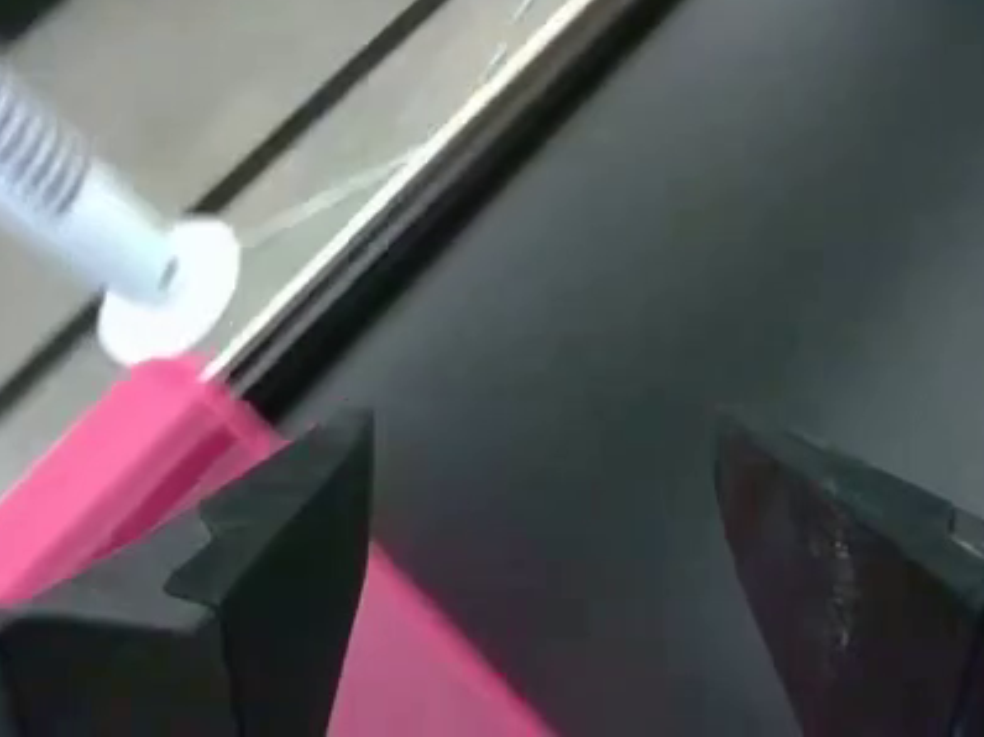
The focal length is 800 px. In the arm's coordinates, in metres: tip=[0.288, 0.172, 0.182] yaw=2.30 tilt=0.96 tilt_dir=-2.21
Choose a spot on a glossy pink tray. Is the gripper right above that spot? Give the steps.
Glossy pink tray: at (161, 443)
Where the gripper would land: (667, 658)
Offset right in the image ≈ -0.187 m
Offset up in the image ≈ 0.084 m
Image right, in the arm's axes = (cos(yaw), sin(yaw)) = (cos(2.30), sin(2.30)) = (-0.666, 0.746)
Image up, in the arm's axes = (-sin(yaw), cos(yaw)) = (-0.746, -0.666)
Move = offset right × image right + offset up × image up = -0.187 × (-0.666, 0.746) + 0.084 × (-0.746, -0.666) = (0.062, -0.195) m
Target = tip + move = (0.288, 0.172) + (0.062, -0.195) = (0.350, -0.023) m
Distance to move = √(0.062² + (-0.195)²) = 0.205 m
Lined up (within 0.02 m)? 0.205 ≥ 0.02, so no
